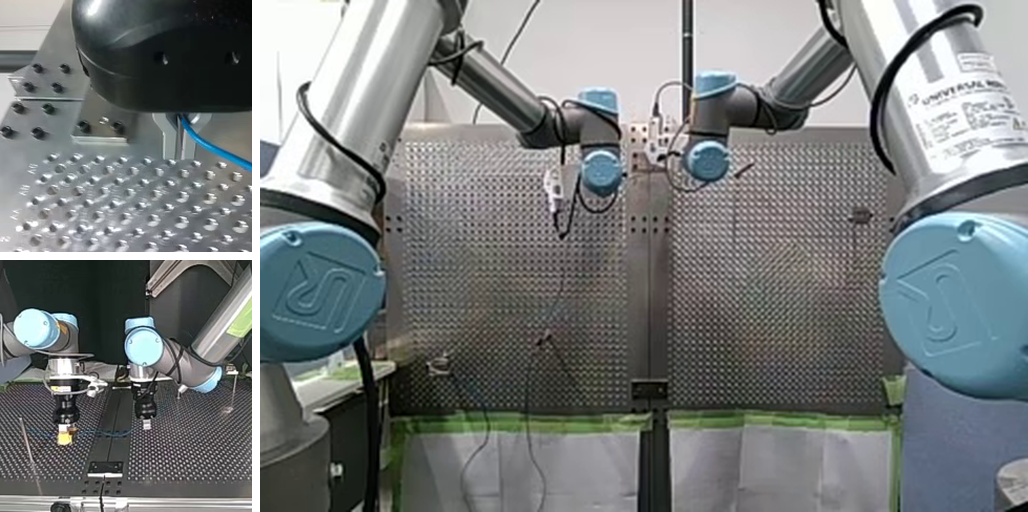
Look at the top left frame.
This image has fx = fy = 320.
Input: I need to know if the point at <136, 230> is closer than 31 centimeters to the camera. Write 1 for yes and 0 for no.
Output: 1
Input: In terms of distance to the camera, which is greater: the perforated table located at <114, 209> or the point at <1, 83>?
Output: point at <1, 83>
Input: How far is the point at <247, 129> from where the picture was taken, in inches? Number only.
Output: 10.5
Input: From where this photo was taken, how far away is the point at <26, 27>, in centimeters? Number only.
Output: 172.6
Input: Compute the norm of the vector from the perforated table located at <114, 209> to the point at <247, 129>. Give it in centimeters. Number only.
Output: 13.1
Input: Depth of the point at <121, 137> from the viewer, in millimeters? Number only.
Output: 273
